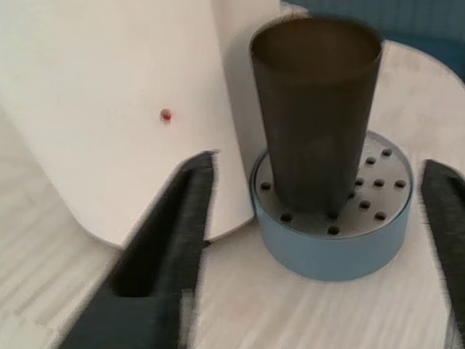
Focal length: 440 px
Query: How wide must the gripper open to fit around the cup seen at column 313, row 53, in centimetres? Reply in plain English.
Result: 6.8 centimeters, roughly.
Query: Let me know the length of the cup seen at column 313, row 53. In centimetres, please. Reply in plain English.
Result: 13.5 centimeters.
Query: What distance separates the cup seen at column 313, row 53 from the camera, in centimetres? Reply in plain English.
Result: About 29.6 centimeters.
